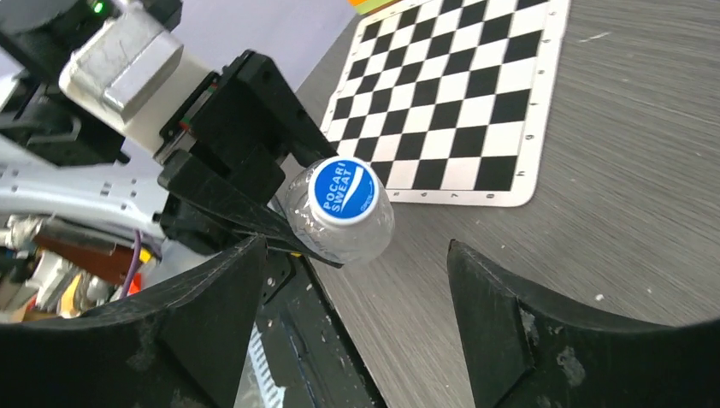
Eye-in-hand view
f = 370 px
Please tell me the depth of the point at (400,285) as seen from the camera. ~14.5 inches
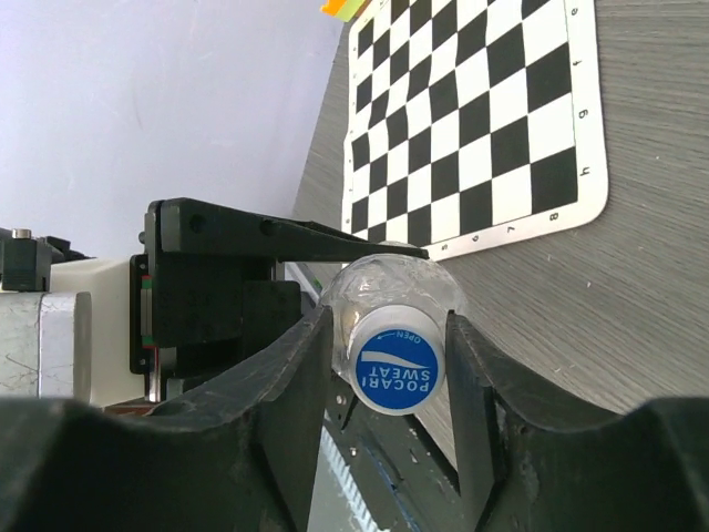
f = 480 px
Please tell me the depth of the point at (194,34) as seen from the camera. ~25.8 inches
